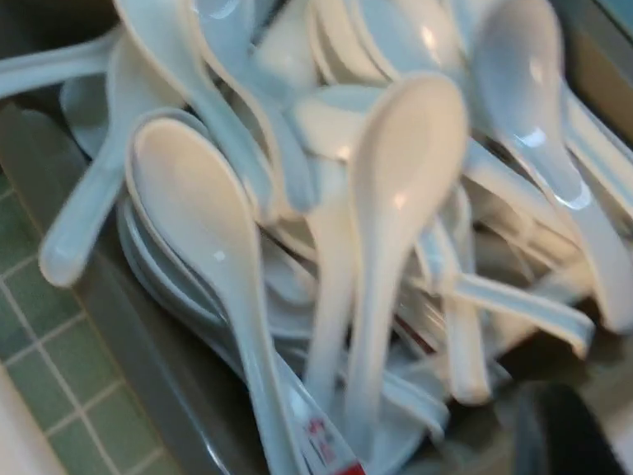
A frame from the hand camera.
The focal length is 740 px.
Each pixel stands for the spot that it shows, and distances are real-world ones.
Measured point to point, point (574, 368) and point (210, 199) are 143 mm apart.
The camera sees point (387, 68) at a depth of 258 mm.
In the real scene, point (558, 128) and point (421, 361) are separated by 102 mm, point to point.
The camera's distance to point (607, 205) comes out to 274 mm.
